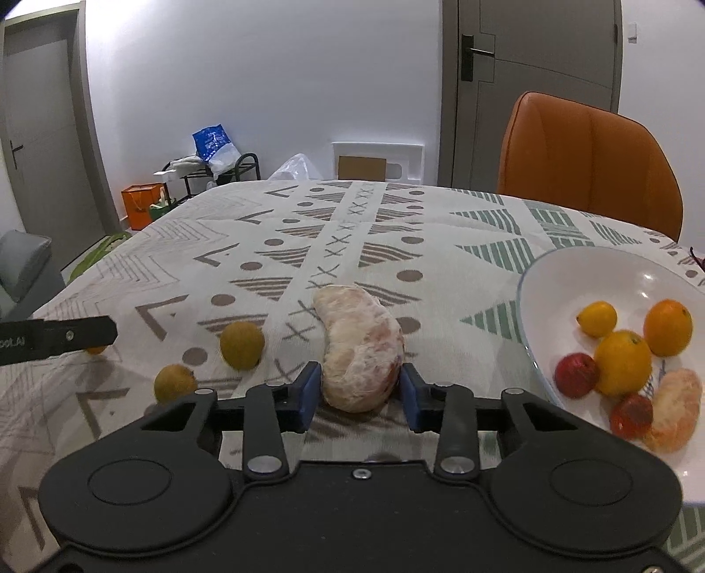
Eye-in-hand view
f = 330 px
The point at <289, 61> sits 135.7 cm from the camera.
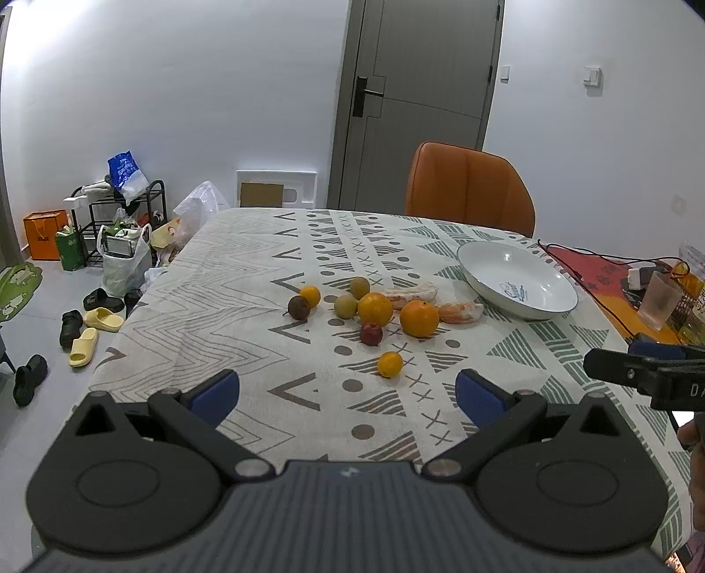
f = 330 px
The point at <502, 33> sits 132.8 cm from the camera.
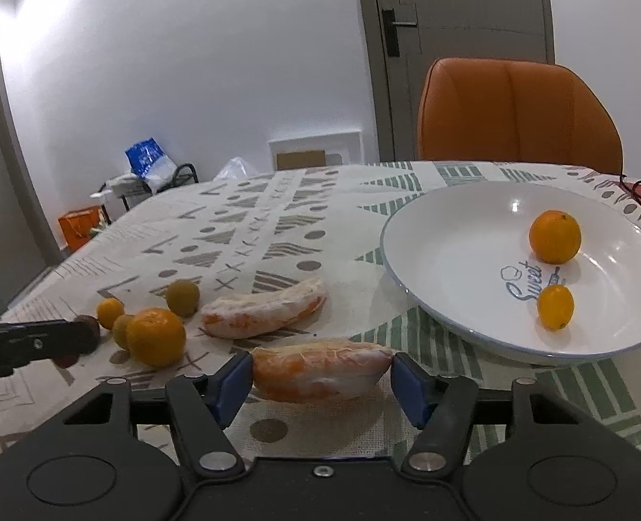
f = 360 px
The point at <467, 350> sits 18.2 cm from the camera.
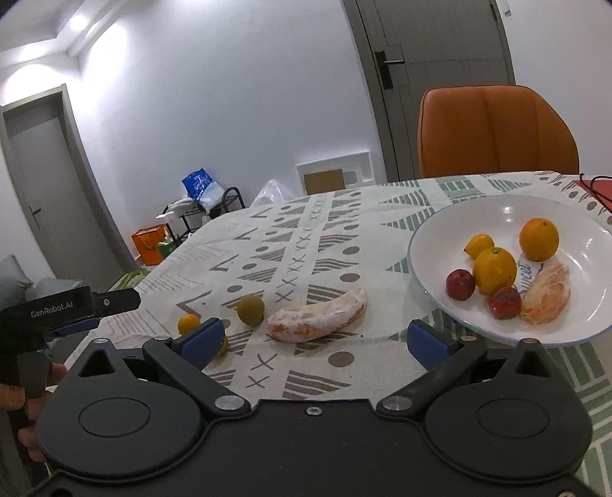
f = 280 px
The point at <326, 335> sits 22.4 cm from the camera.
